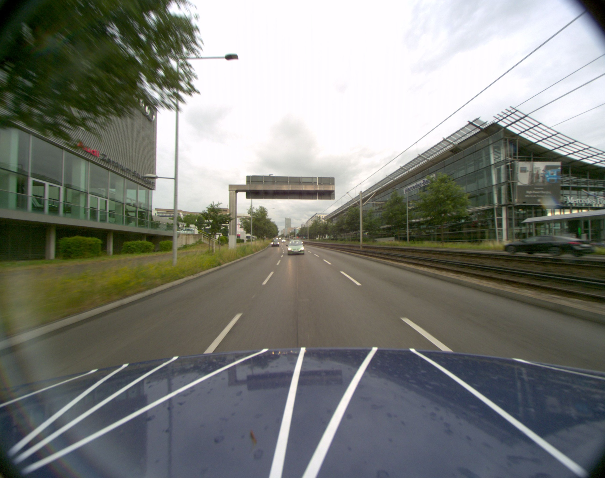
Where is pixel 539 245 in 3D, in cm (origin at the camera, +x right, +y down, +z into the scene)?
(1648, 32, 1488)

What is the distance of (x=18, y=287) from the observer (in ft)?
15.7

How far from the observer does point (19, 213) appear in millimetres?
11695

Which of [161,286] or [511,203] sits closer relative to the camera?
[161,286]

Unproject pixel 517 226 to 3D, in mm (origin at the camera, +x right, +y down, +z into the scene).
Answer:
(37839, -2537, 37647)

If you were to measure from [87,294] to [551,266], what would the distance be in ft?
51.4

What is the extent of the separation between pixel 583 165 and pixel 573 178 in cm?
271

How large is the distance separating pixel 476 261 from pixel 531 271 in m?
2.75

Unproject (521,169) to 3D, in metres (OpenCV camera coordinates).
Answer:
(37.01, -12.23, 36.03)

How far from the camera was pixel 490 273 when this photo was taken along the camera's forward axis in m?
9.00

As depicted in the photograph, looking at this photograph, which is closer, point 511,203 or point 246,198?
point 246,198

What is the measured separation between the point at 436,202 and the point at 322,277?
31328 millimetres

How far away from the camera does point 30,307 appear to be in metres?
4.36

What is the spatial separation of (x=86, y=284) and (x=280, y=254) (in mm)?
17734

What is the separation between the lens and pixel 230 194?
22.4 meters

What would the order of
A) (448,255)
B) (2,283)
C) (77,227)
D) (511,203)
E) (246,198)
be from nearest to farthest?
(2,283)
(448,255)
(77,227)
(246,198)
(511,203)

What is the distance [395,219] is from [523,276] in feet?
126

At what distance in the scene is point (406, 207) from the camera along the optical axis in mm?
43672

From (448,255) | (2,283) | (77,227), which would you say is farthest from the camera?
(77,227)

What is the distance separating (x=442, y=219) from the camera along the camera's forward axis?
3243cm

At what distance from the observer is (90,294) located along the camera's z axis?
529cm

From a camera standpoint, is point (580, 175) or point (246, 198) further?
point (580, 175)

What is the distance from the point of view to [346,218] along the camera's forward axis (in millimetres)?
67292
